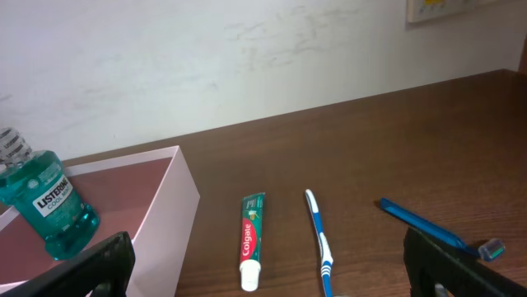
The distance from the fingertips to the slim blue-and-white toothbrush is 19.3 cm.
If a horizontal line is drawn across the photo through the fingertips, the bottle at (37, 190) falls above it.
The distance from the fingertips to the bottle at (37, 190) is 33.8 cm.
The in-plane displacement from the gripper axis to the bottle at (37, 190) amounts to 26.3 cm to the left and 10.2 cm down.
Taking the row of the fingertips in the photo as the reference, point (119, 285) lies below it.
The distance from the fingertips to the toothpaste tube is 26.7 cm.
